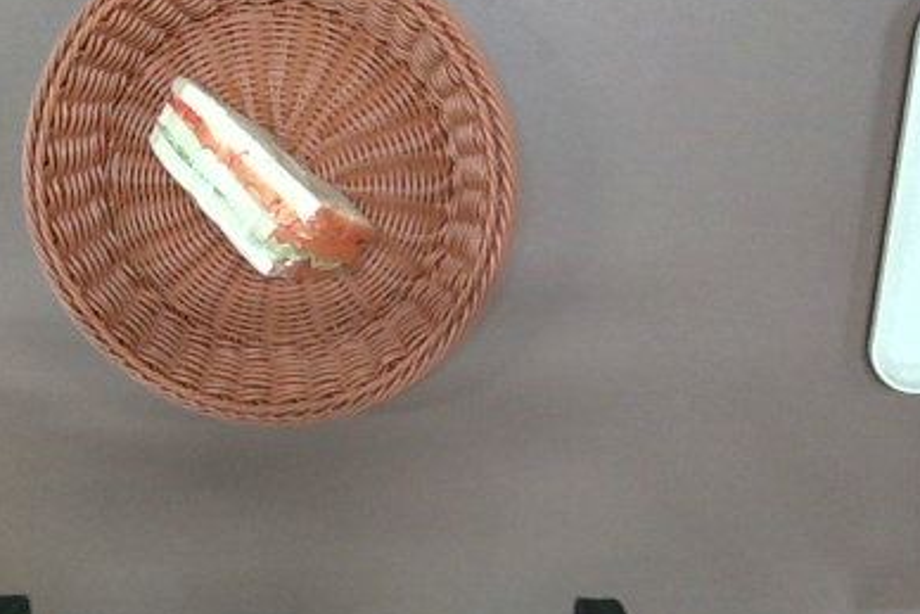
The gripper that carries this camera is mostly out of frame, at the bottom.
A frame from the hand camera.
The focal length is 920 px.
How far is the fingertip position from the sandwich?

Looks like 35.5 cm.

